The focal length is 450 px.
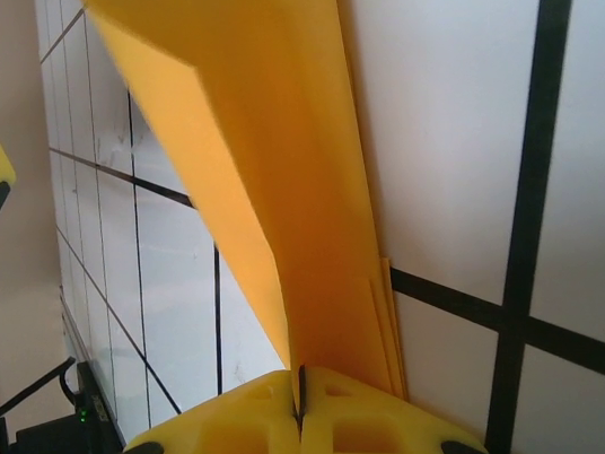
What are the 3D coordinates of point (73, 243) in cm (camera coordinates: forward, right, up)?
(44.7, -23.4, -1.7)

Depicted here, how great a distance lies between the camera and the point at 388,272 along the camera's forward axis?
3.11 inches

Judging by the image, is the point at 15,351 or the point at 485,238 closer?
the point at 485,238

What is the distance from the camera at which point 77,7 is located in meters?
0.298

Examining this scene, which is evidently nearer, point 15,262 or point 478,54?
point 478,54

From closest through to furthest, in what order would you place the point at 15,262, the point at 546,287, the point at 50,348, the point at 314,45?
the point at 546,287 < the point at 314,45 < the point at 15,262 < the point at 50,348

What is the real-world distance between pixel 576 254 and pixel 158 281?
0.182 meters

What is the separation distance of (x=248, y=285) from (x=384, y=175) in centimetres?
4.1

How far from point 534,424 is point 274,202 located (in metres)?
0.053

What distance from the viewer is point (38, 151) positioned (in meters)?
0.566

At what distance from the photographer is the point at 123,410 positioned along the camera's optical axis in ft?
1.047

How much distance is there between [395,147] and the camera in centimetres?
7.7

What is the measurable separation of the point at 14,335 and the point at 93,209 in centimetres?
40.3

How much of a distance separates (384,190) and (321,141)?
0.57 inches

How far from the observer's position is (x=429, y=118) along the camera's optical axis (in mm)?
70

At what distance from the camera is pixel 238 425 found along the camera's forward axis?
0.228ft

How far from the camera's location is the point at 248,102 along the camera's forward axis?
8.0 cm

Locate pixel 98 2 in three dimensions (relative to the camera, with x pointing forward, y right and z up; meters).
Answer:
(0.080, -0.037, 0.041)

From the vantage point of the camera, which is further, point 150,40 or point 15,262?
point 15,262

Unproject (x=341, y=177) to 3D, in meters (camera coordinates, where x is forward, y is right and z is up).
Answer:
(0.081, 0.007, 0.009)

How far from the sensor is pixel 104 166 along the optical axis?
0.279m

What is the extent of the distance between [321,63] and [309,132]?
1.2cm

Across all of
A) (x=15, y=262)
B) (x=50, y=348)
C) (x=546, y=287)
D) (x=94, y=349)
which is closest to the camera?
(x=546, y=287)
